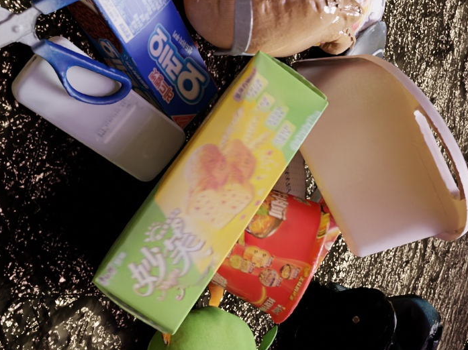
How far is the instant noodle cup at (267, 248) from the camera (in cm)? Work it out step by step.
Edges: (323, 201), (255, 306)
Real size parallel to the image plane: about 13.2 cm
Apparent size = sqrt((323 - 255)^2 + (306 - 201)^2) = 125 px
Focal length: about 620 px
Distance from the camera = focal length * real size / apparent size = 620 * 13.2 / 125 = 65.5 cm
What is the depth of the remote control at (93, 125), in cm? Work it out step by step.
Edges: (25, 64), (171, 158)
Real size parallel to the image plane: about 13.2 cm
Apparent size = sqrt((171 - 25)^2 + (158 - 64)^2) = 174 px
Distance from the camera = focal length * real size / apparent size = 620 * 13.2 / 174 = 47.0 cm
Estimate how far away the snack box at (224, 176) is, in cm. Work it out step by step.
Edges: (292, 69), (127, 312)
Real size parallel to the image plane: about 24.2 cm
Apparent size = sqrt((292 - 127)^2 + (312 - 69)^2) = 294 px
Distance from the camera = focal length * real size / apparent size = 620 * 24.2 / 294 = 51.0 cm
